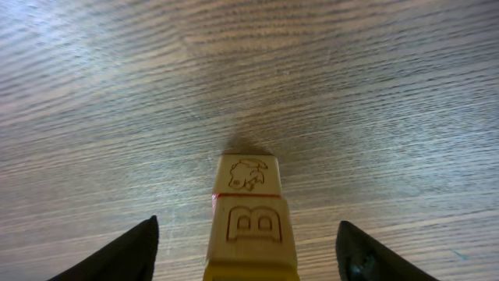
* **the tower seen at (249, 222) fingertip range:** 0.4 cm
